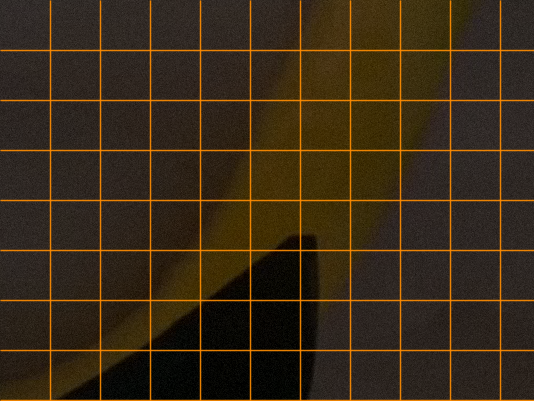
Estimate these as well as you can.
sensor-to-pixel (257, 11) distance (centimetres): 15.7
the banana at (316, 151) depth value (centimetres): 15.8
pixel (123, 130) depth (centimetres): 16.2
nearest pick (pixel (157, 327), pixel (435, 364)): pixel (157, 327)
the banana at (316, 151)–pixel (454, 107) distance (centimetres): 4.0
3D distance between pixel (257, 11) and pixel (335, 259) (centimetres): 6.2
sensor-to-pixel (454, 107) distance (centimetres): 17.0
